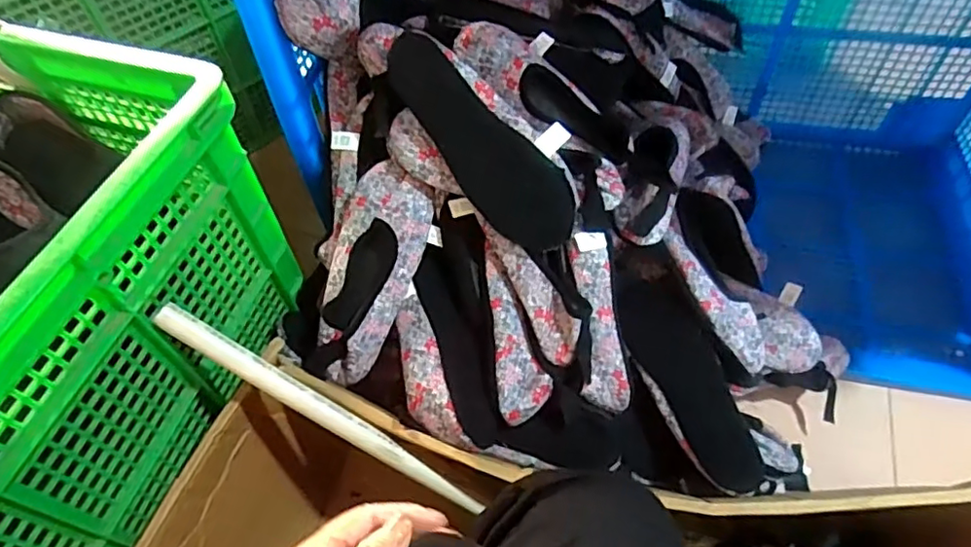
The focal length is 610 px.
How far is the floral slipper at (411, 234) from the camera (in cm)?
68.2
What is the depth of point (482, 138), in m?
0.61
